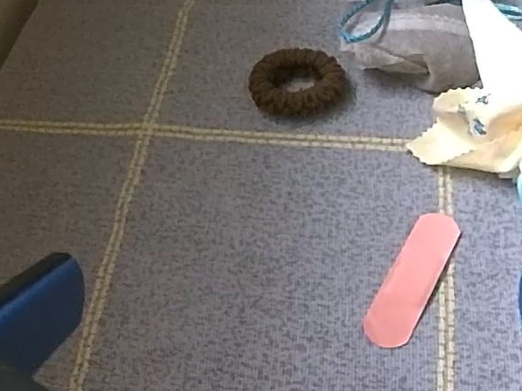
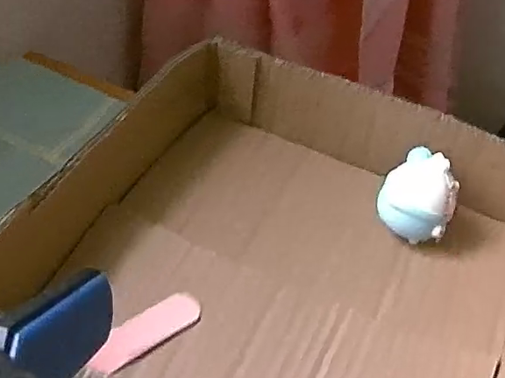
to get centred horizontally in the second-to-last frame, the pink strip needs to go left.
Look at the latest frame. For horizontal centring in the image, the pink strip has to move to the right.
